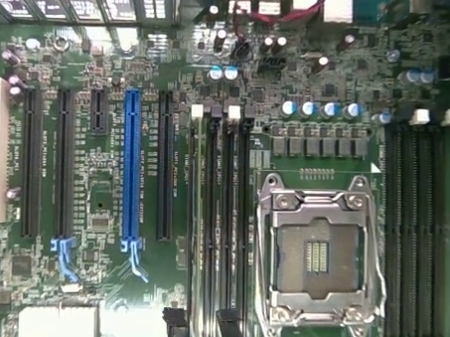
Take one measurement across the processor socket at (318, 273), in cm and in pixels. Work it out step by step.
True span ≈ 8.4 cm
Endpoints: (318, 190), (319, 325)
Span in pixels = √((319 − 318)² + (325 − 190)²) = 135 px
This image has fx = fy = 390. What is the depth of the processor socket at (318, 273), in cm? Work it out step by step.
Depth = focal length × true span / span in pixels = 390 × 8.4 / 135 = 24.3 cm
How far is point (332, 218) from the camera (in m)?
0.242
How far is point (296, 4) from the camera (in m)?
0.223
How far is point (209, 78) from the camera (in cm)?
24.7
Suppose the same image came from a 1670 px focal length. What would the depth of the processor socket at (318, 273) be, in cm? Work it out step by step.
Depth = focal length × true span / span in pixels = 1670 × 8.4 / 135 = 103.9 cm
